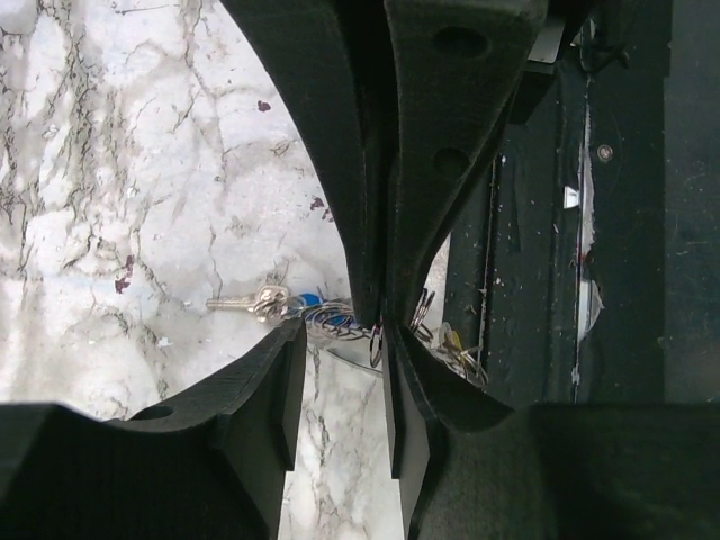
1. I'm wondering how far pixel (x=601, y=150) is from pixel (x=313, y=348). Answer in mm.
~249 mm
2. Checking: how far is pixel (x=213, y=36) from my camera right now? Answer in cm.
Roughly 31.0 cm from the viewpoint.
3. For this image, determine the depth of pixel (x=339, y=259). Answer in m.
It's 0.293 m away.
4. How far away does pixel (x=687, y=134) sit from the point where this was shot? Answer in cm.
Roughly 32.6 cm from the viewpoint.
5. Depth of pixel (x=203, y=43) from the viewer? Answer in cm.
About 30.9 cm from the camera.
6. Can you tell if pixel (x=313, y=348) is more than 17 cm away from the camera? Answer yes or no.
Yes
